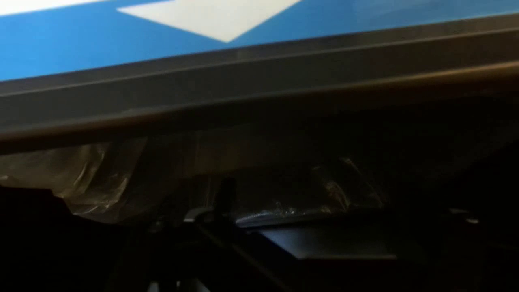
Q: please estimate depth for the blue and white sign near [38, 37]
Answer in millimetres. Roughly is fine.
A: 130
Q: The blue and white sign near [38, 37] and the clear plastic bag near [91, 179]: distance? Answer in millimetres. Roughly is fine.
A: 162
